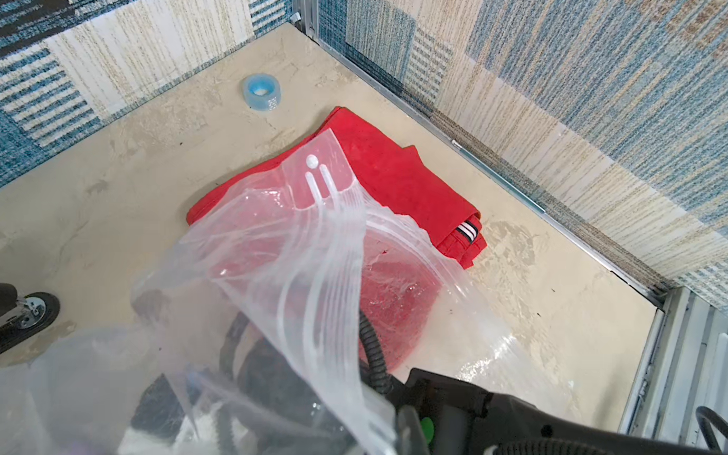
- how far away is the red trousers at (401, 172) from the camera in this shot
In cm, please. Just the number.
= 45.7
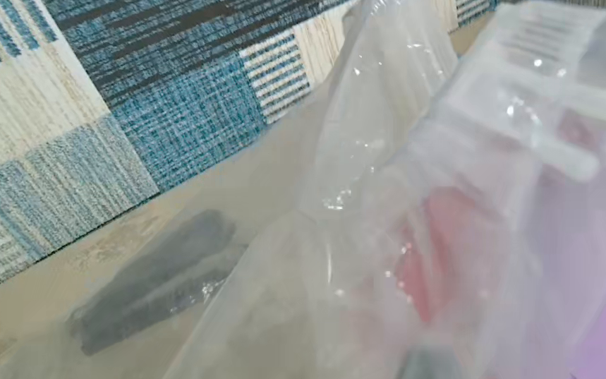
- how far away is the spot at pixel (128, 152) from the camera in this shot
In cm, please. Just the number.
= 59.0
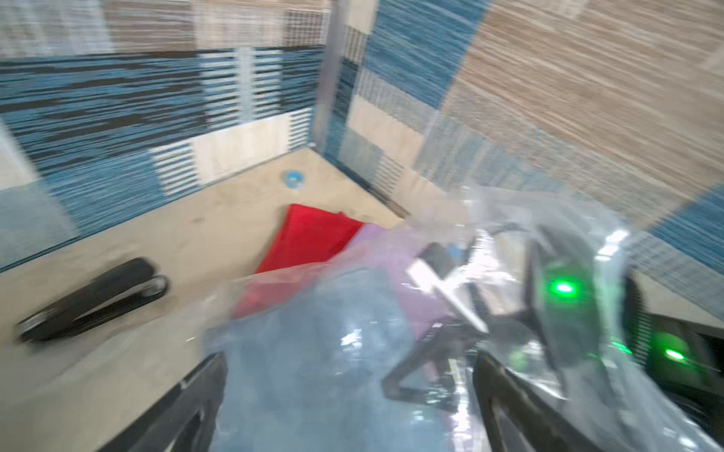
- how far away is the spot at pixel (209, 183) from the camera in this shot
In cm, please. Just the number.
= 57.5
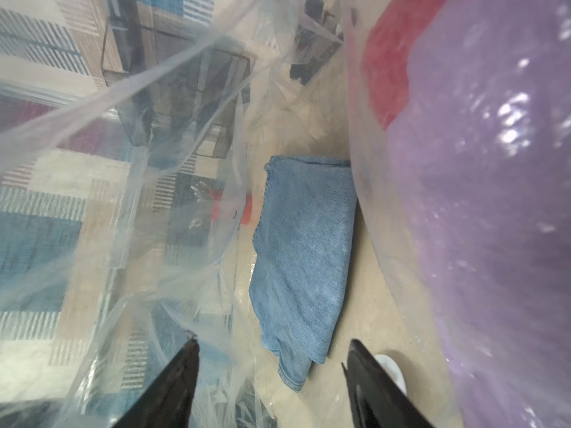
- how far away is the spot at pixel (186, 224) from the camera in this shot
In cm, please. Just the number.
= 87.0
